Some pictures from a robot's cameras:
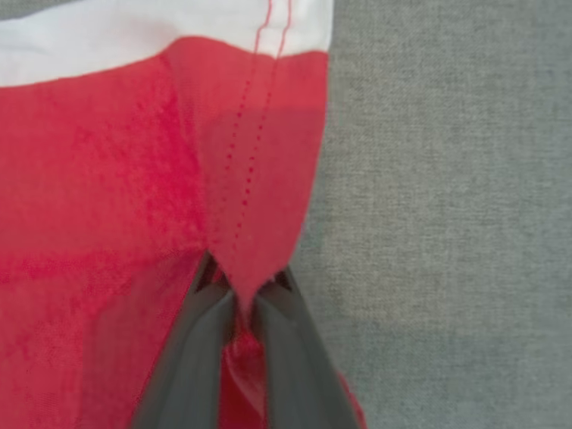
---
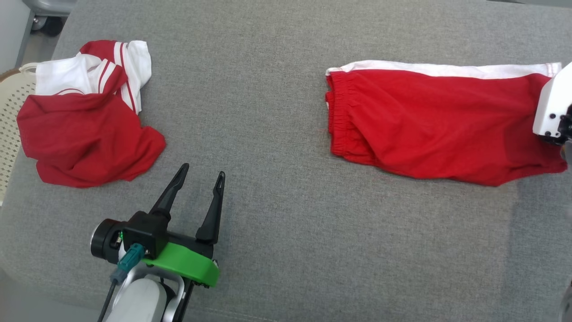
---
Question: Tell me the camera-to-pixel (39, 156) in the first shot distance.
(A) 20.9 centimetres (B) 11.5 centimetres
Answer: B

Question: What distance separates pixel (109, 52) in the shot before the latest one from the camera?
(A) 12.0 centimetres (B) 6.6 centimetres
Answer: A

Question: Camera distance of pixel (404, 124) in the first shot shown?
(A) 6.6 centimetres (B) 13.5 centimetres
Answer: B

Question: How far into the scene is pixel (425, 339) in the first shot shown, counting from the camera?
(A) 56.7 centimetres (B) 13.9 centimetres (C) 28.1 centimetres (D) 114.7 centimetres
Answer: B

